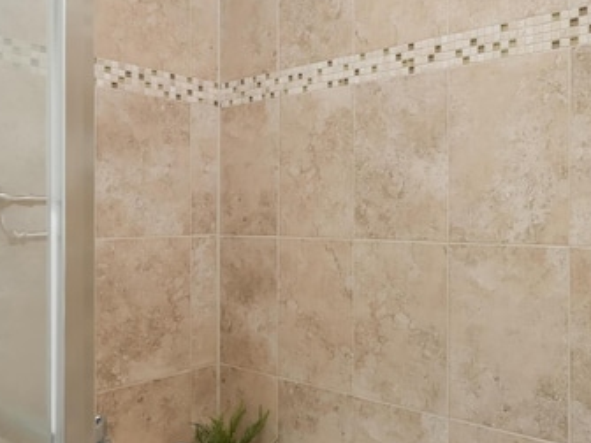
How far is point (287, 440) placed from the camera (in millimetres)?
1487

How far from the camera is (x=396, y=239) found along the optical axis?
4.02 feet

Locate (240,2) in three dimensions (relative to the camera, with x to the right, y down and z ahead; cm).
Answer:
(-14, -61, 160)

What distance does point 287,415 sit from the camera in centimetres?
148

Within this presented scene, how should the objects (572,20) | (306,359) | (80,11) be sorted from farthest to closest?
(306,359)
(572,20)
(80,11)

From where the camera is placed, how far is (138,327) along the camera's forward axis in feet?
5.02

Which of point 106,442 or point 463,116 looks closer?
point 106,442

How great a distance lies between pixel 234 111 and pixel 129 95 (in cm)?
27

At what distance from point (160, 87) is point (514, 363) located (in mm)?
1104

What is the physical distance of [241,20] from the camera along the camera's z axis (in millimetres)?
1598

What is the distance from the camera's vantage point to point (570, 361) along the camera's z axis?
957mm

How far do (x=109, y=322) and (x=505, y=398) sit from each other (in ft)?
3.09

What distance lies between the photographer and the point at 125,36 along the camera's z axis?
148 cm

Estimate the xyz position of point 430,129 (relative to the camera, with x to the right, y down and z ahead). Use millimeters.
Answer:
(286, -195, 1157)

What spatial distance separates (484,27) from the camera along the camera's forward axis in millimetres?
1057

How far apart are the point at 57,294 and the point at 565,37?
2.91 feet

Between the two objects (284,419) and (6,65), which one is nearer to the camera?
(6,65)

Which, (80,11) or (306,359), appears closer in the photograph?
(80,11)

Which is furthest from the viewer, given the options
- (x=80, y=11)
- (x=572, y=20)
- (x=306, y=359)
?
(x=306, y=359)

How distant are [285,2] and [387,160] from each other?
0.54m

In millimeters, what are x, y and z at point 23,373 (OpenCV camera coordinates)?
(-266, 152, 640)

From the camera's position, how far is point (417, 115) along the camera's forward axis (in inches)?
46.4

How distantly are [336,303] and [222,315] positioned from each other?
1.46ft
